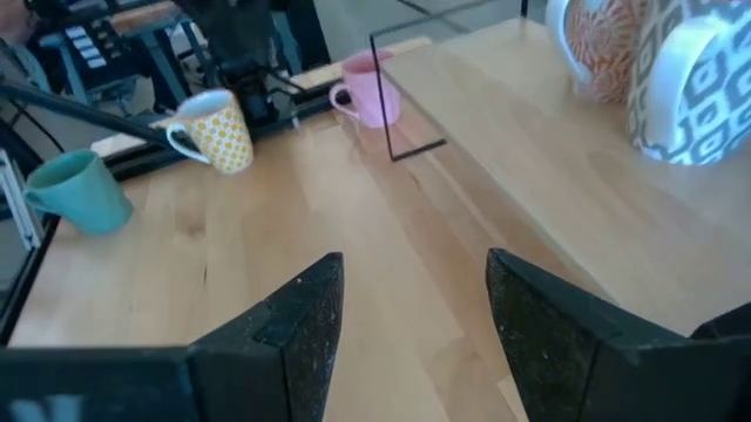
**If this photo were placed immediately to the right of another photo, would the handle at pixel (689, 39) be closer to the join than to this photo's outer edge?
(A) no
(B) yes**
(A)

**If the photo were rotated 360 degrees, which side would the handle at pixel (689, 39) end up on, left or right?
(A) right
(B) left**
(A)

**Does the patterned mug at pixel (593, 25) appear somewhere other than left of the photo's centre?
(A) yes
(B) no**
(A)

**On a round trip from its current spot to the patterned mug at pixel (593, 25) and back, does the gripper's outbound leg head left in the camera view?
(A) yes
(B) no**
(B)

